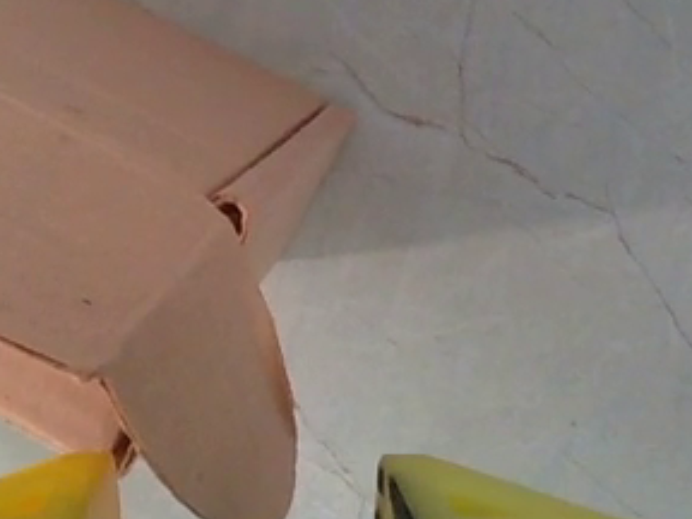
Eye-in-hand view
What's the distance to the spot at pixel <657, 424> from the camera position?
(A) 37mm
(B) 220mm
(C) 122mm
(D) 67mm
Answer:
(B)
The spot at pixel <493, 306> is how far from the spot at pixel <657, 424>?
(A) 11mm
(B) 43mm
(C) 22mm
(D) 84mm
Answer:
(B)
Work out how far the spot at pixel <652, 462> is from the camera's viewpoint.
(A) 222mm
(B) 77mm
(C) 131mm
Answer:
(A)
Estimate depth: the spot at pixel <383, 150>.
(A) 211mm
(B) 303mm
Answer:
(A)
How far is it from the spot at pixel <690, 308> over to the spot at pixel <652, 462>?
(A) 36mm
(B) 69mm
(C) 18mm
(D) 133mm
Answer:
(A)
What is the distance between the spot at pixel <383, 150> and the spot at pixel <354, 479>, measured point to point?
(A) 78mm
(B) 28mm
(C) 47mm
(D) 17mm
Answer:
(A)
